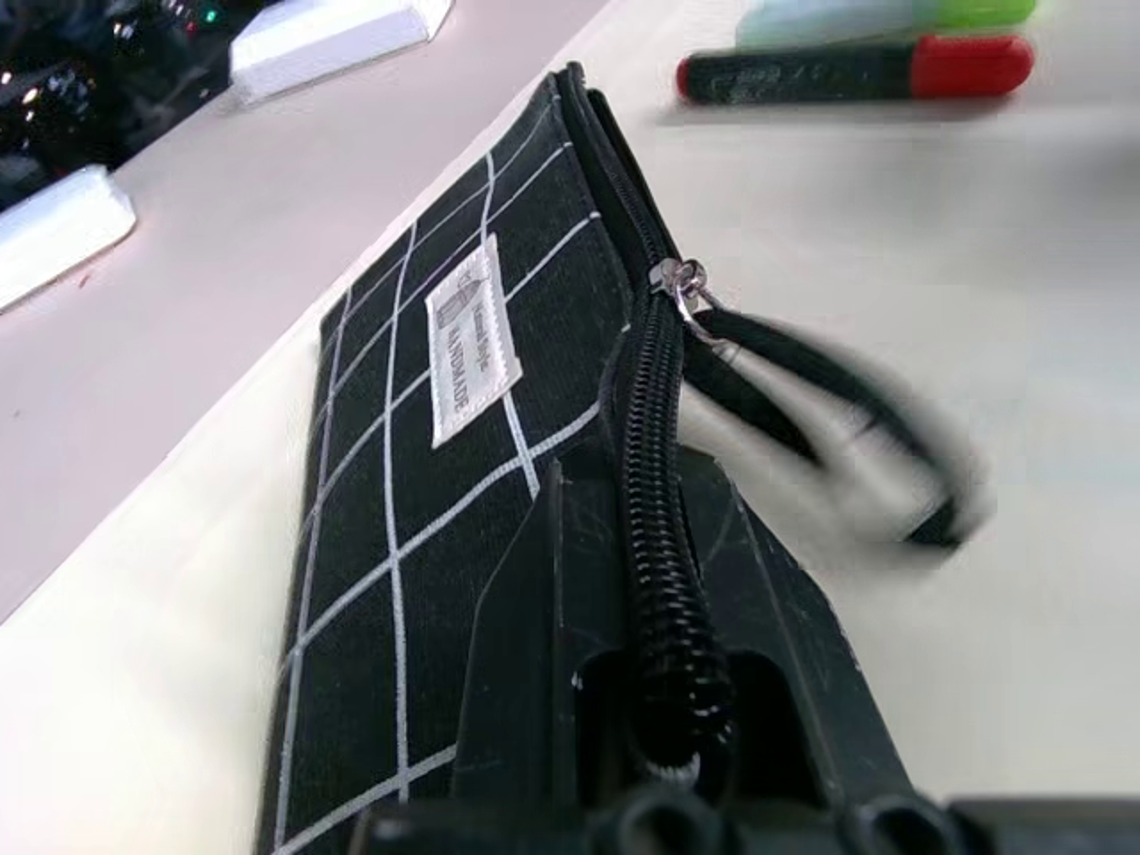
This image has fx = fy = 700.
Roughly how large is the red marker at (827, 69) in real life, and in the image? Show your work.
Physical size ≈ 13.1 cm
Edges: (677, 74), (1031, 64)
Size in pixels = √((1031 - 677)² + (74 - 64)²) = 354 px
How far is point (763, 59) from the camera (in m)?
0.263
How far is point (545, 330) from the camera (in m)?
0.141
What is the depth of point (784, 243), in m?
0.218
